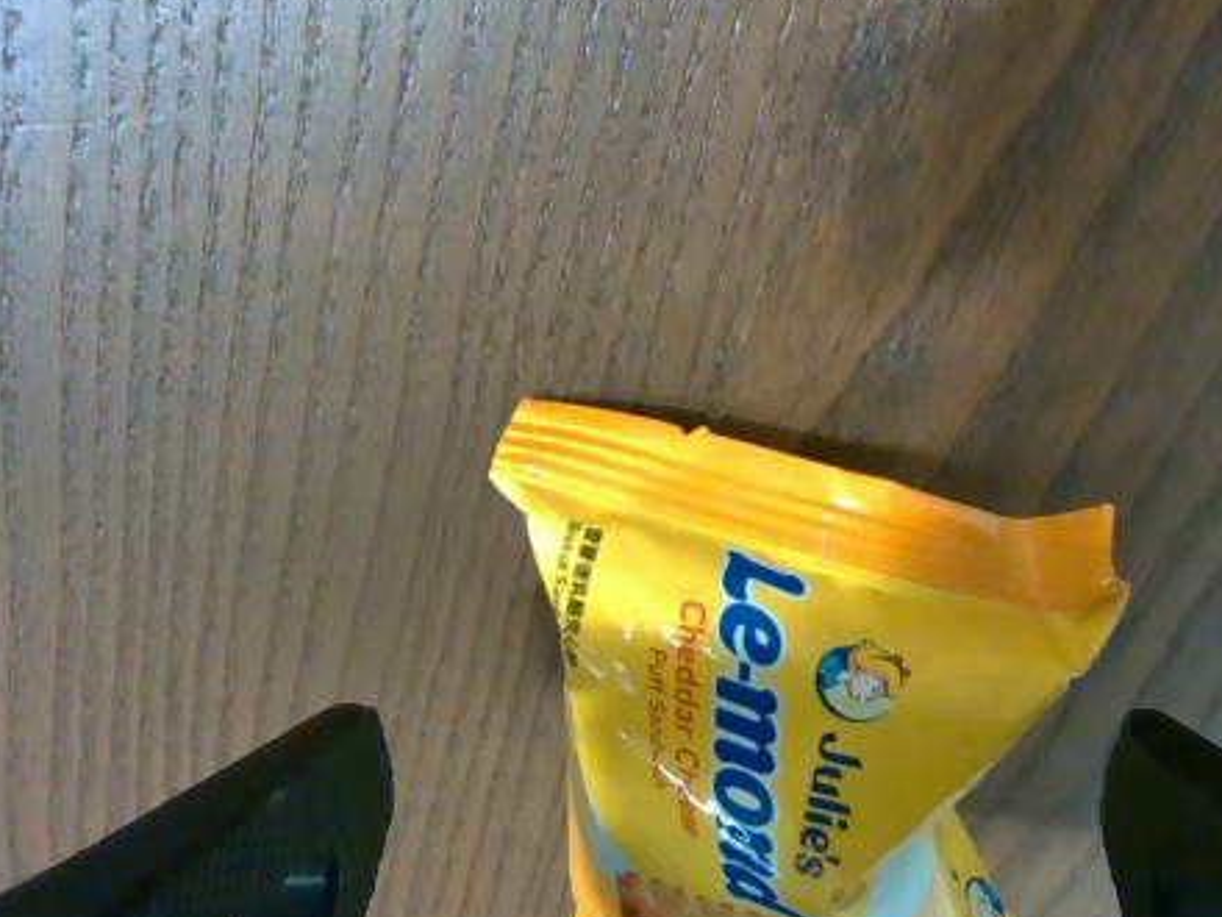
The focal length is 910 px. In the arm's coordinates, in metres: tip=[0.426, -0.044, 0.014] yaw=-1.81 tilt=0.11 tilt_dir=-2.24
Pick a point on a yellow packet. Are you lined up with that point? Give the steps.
Yellow packet: at (829, 629)
Going straight down, the gripper lands at: (730, 756)
Error right in the image ≈ 0.009 m
Error up in the image ≈ 0.018 m
Image right, in the arm's axes = (cos(yaw), sin(yaw)) = (cos(-1.81), sin(-1.81)) = (-0.237, -0.972)
Image up, in the arm's axes = (-sin(yaw), cos(yaw)) = (0.972, -0.237)
Move = error right · image right + error up · image up = 0.009 · (-0.237, -0.972) + 0.018 · (0.972, -0.237) = (0.015, -0.013) m
Target = tip + move = (0.426, -0.044) + (0.015, -0.013) = (0.441, -0.057) m
Distance to move = √(0.015² + (-0.013)²) = 0.01985 m
Lined up (within 0.02 m)? 0.01985 < 0.02, so yes
